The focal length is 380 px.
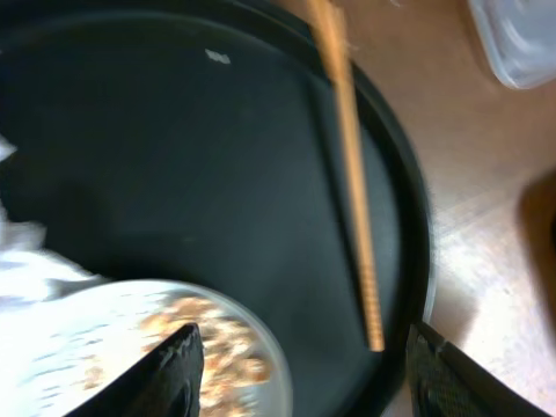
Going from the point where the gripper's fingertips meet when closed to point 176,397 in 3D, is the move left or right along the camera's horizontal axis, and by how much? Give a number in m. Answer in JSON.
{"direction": "left", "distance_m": 0.028}

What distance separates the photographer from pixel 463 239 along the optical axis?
298mm

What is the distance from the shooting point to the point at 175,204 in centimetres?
24.4

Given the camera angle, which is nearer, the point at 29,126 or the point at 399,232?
the point at 29,126

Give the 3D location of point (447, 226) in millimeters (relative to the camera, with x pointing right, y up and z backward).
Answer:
(137, -15, -293)

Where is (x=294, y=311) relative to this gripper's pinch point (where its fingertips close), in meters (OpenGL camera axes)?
(0.006, -0.040, -0.177)

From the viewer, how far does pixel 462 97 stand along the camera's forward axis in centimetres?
28.1

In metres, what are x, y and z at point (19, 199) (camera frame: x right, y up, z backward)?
(-0.147, 0.005, -0.225)

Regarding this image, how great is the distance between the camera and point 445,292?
0.988 ft

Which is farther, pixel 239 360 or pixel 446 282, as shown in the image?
pixel 446 282

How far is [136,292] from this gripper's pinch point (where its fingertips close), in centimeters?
16.7

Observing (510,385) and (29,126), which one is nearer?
(29,126)

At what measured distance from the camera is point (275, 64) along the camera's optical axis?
243 millimetres

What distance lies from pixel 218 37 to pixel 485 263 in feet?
0.892

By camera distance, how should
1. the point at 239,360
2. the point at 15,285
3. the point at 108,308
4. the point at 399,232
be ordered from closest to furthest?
the point at 15,285, the point at 108,308, the point at 239,360, the point at 399,232

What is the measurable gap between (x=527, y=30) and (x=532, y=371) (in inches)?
11.95

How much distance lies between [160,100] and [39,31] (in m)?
0.068

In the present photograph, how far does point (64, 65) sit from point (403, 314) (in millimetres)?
279

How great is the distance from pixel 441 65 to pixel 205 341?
0.260 m

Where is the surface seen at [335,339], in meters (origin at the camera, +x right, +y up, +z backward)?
(0.044, -0.100, -0.282)

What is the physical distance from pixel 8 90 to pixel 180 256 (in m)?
0.131

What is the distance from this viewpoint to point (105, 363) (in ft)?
0.778

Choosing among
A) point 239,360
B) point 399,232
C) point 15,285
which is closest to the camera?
point 15,285

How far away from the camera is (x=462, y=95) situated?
28.1 cm

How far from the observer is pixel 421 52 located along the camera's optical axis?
10.59 inches

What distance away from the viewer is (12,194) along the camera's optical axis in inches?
8.81

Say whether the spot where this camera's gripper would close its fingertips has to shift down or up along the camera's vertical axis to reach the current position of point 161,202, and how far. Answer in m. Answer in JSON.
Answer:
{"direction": "up", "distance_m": 0.038}
